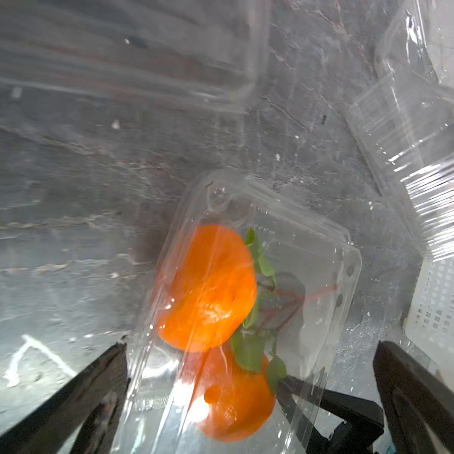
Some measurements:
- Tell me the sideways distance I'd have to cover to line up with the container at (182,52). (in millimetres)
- 42 mm to the left.
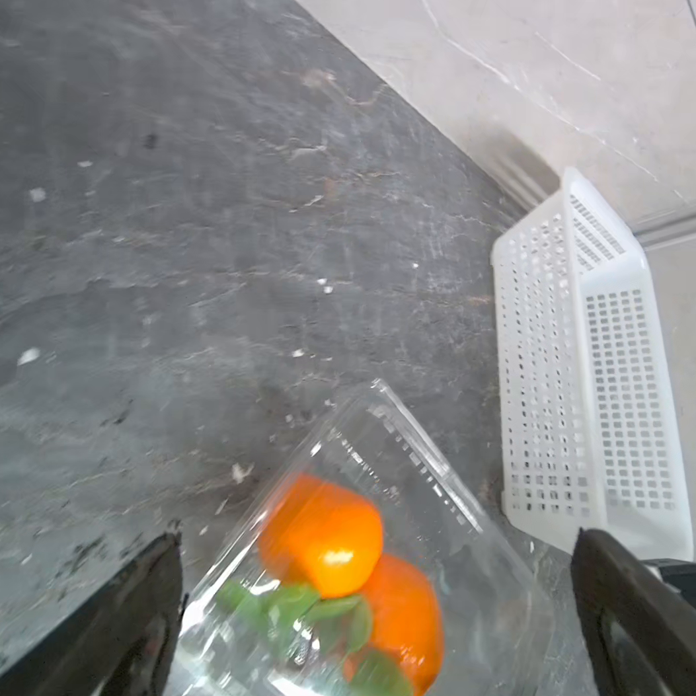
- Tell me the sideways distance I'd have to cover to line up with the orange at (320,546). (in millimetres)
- 29 mm to the left.
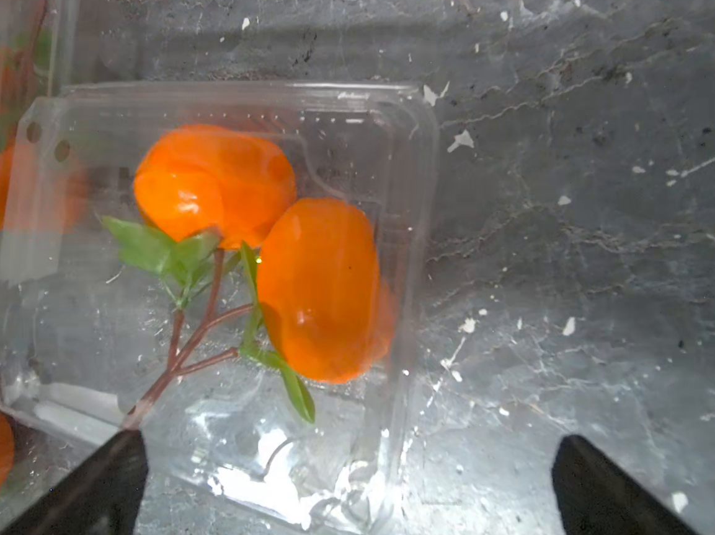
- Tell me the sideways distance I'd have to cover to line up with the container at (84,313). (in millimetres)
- 165 mm to the left.
